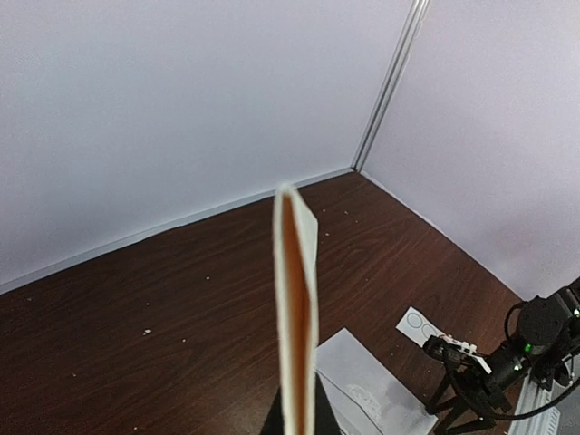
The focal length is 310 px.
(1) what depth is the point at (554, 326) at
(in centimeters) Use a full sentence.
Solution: The distance from the camera to the point at (554, 326) is 24.8 centimeters.
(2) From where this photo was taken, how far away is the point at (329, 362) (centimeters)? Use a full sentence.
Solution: The point at (329, 362) sits 42.4 centimeters from the camera.
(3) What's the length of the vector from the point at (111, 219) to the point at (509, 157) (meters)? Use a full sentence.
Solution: The straight-line distance between the point at (111, 219) and the point at (509, 157) is 0.911 meters.
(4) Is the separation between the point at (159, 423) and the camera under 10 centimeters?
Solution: nope
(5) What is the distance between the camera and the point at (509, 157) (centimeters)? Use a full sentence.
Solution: Measured from the camera, the point at (509, 157) is 65.0 centimeters away.
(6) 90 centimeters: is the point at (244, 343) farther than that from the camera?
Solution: nope
